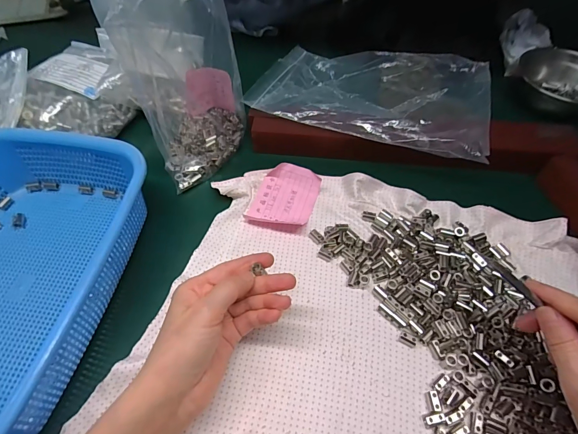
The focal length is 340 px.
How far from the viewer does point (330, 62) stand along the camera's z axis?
0.512 m

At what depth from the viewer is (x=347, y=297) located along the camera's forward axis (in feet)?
1.069

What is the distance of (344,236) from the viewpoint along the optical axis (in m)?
0.355

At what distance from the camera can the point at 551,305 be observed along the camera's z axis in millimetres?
230

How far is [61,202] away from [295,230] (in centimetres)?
26.7

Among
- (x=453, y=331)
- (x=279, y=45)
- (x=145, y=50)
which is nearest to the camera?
(x=453, y=331)

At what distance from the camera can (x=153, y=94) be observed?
1.540 feet

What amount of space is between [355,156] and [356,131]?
7.6cm

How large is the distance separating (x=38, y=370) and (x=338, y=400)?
21.7 cm

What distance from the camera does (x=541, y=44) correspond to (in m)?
0.484

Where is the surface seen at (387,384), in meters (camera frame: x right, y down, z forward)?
(0.082, 0.141, 0.282)

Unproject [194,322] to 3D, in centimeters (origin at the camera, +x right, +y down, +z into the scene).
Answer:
(-6.2, 7.0, 22.3)

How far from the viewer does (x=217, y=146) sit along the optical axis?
42.3 cm

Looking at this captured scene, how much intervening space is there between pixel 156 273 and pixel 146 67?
1.102ft

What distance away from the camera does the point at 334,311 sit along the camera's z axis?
1.043 ft

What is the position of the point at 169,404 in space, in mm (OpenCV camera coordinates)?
(-75, 118, 211)

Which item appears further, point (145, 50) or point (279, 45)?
point (279, 45)

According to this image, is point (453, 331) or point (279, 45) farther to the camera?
point (279, 45)

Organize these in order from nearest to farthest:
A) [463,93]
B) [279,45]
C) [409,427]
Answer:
1. [409,427]
2. [463,93]
3. [279,45]

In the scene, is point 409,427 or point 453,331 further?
point 453,331

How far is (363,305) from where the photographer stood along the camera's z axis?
322 millimetres

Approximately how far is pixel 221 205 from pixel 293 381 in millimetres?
207

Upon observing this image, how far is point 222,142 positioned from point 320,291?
8.88 inches
